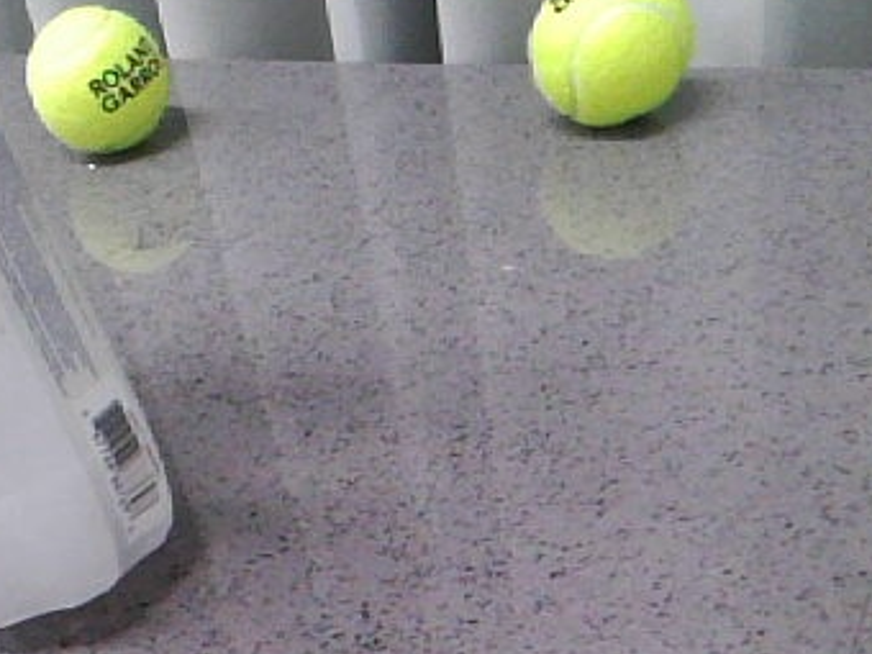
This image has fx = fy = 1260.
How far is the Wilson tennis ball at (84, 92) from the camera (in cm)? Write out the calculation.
True span ≈ 6.6 cm
Opposite edges: (49, 128), (147, 30)
Apparent span = sqrt((147 - 49)^2 + (128 - 30)^2) = 139 px
Depth = focal length * true span / apparent span = 1260 * 6.6 / 139 = 59.8 cm
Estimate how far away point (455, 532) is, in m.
0.362
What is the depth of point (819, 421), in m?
0.373
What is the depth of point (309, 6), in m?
0.698
